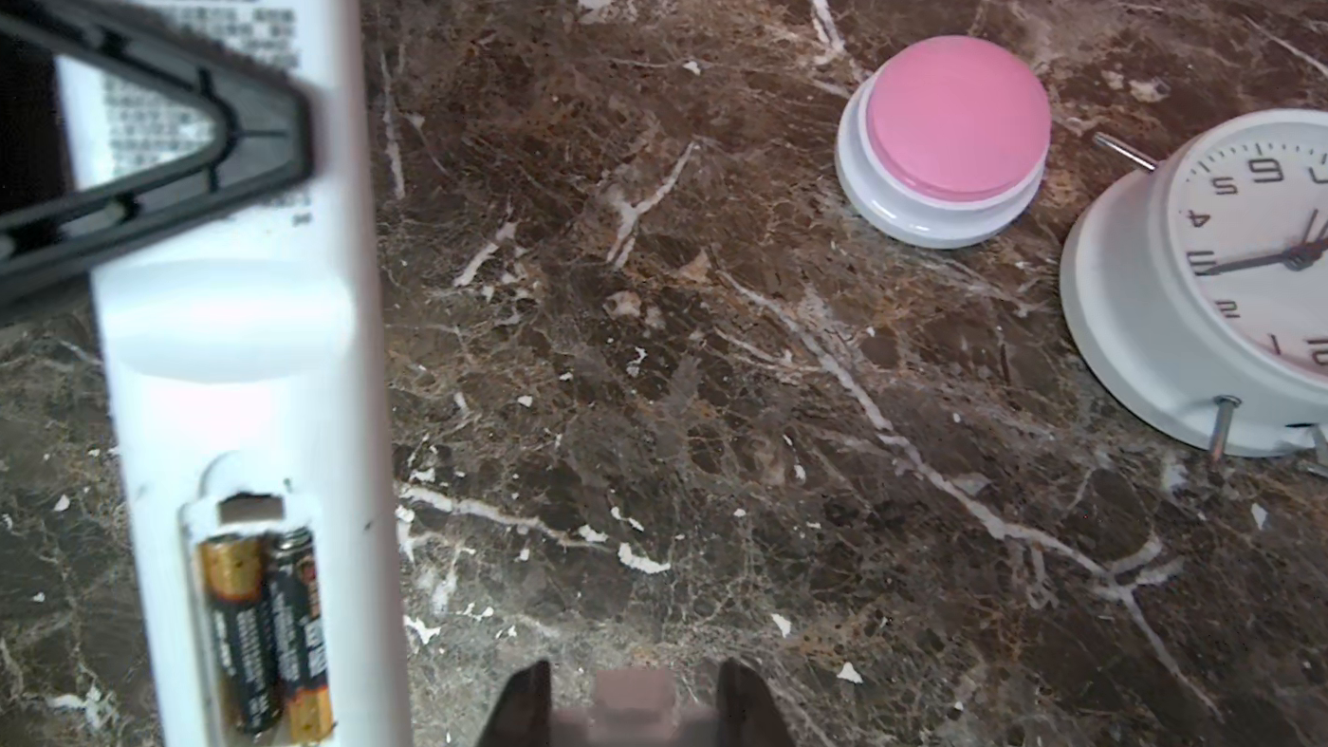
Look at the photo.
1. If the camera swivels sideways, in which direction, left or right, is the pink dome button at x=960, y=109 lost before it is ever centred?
left
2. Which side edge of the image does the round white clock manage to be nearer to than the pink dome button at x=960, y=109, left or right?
right
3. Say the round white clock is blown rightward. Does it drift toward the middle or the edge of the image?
the edge
